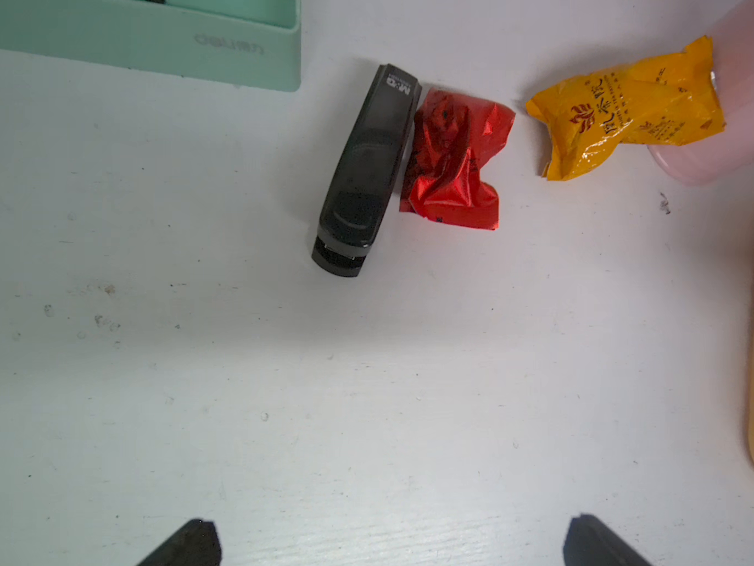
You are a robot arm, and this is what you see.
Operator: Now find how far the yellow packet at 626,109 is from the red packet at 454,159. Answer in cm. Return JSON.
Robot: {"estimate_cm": 11.2}
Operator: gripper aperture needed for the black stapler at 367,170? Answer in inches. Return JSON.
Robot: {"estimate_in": 1.1}
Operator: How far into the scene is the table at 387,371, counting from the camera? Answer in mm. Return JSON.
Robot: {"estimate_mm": 218}
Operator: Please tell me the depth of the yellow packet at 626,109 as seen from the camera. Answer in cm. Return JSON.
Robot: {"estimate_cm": 21.6}
